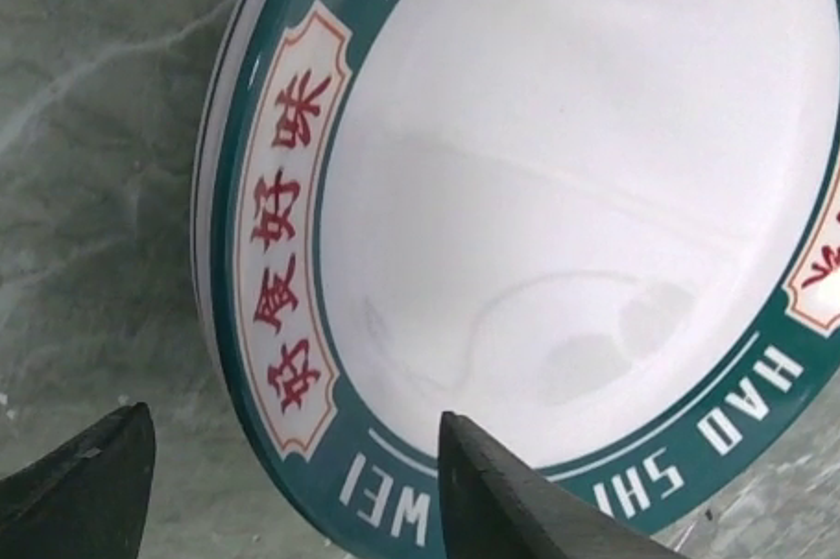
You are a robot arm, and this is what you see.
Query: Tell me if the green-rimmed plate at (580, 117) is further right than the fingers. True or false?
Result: true
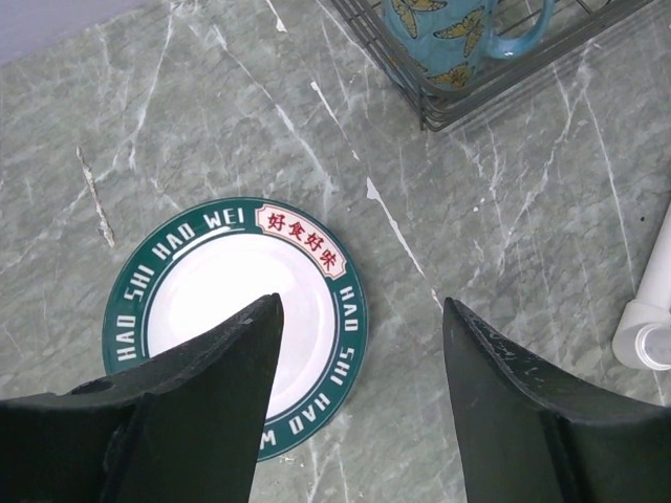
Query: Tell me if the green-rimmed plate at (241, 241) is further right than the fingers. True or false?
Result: false
